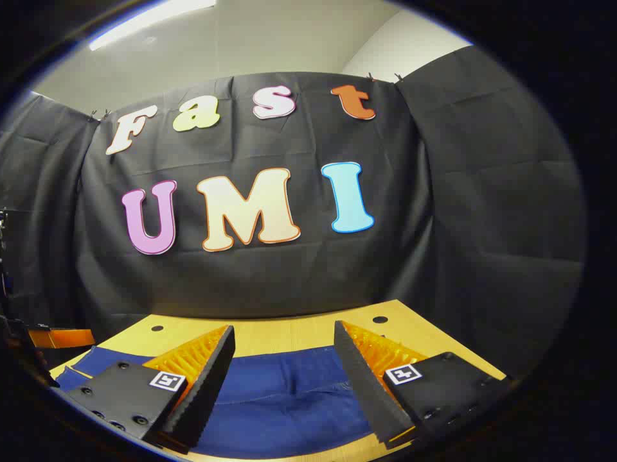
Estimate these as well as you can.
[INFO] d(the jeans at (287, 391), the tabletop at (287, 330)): 27 centimetres.
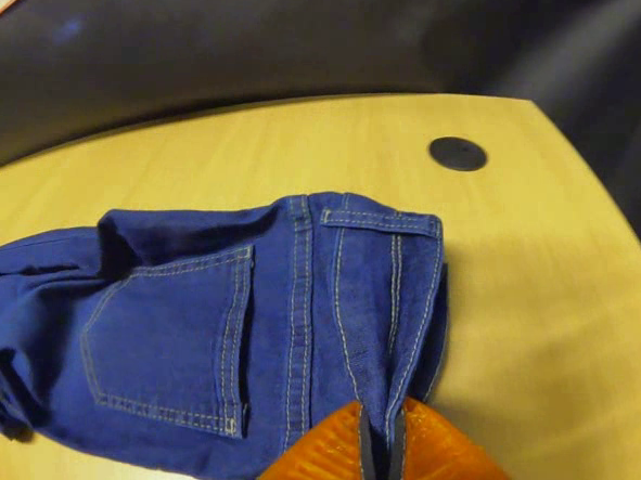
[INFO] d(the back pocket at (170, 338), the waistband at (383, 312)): 12 centimetres.
